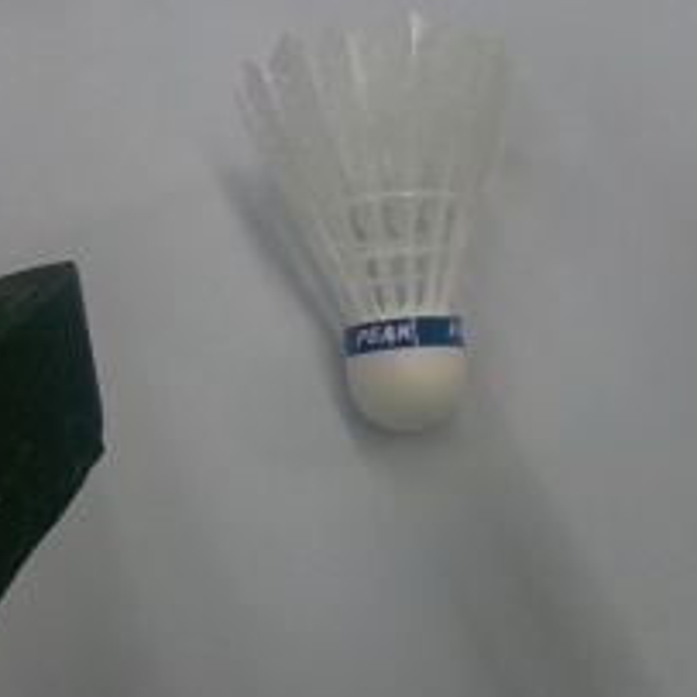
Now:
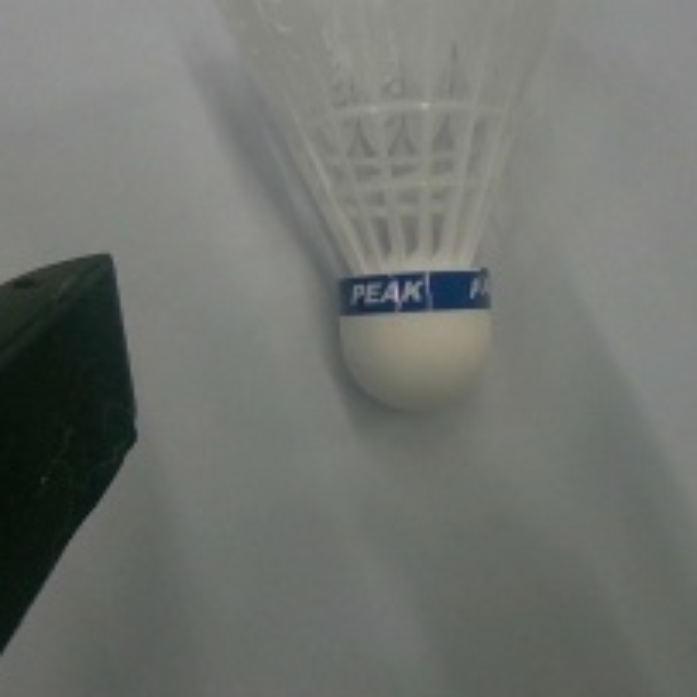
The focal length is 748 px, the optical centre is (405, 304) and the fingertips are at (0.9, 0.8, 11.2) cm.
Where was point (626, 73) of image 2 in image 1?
[561, 173]
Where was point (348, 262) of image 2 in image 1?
[350, 319]
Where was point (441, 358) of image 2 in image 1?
[427, 385]
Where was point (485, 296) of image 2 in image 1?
[460, 337]
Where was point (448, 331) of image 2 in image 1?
[432, 363]
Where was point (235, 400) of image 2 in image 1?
[259, 433]
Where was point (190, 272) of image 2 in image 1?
[219, 334]
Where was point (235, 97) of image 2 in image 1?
[254, 198]
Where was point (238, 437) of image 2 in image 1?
[262, 463]
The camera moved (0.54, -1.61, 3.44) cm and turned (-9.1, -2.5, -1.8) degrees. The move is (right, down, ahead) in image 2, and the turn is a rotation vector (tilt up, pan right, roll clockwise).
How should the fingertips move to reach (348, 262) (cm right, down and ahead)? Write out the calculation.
Same point in image 1: (350, 319)
Lens distortion: small
With the camera's turn undone = (350, 319) rotated by (9.1, 2.5, 1.8) degrees = (384, 198)
Disparity in y = 198 − 262 = -64 px
Pixels from centre = 198 − 304 = -106 px
Depth = (focal length × move down − pixels from centre × move ahead) ÷ disparity = (748 × (-1.61) − (-106) × 3.44) ÷ (-64) = (-1204.28 − (-364.64)) ÷ (-64) = -839.64 ÷ (-64) = 13.1 cm
Right of the camera = (x − centre x) × depth ÷ focal length = (348 − 405) × 13.1 ÷ 748 = -1.0 cm
Down from the camera = (y − centre y) × depth ÷ focal length = (262 − 304) × 13.1 ÷ 748 = -0.7 cm
Offset = (right, down, depth) − fingertips = (-1.0, -0.7, 13.1) − (0.9, 0.8, 11.2) = (-1.9, -1.5, 1.9) cm
Between the fingers? no
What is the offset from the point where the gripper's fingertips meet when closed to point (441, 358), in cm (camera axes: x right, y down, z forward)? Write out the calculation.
Same point in image 1: (427, 385)
Lens distortion: small
With the camera's turn undone = (427, 385) rotated by (9.1, 2.5, 1.8) degrees = (459, 267)
Disparity in y = 267 − 358 = -91 px
Pixels from centre = 267 − 304 = -37 px
Depth = (focal length × move down − pixels from centre × move ahead) ÷ disparity = (748 × (-1.61) − (-37) × 3.44) ÷ (-91) = (-1204.28 − (-127.28)) ÷ (-91) = -1077 ÷ (-91) = 11.8 cm
Right of the camera = (x − centre x) × depth ÷ focal length = (441 − 405) × 11.8 ÷ 748 = 0.6 cm
Down from the camera = (y − centre y) × depth ÷ focal length = (358 − 304) × 11.8 ÷ 748 = 0.9 cm
Offset = (right, down, depth) − fingertips = (0.6, 0.9, 11.8) − (0.9, 0.8, 11.2) = (-0.3, 0.1, 0.6) cm
Between the fingers? maybe
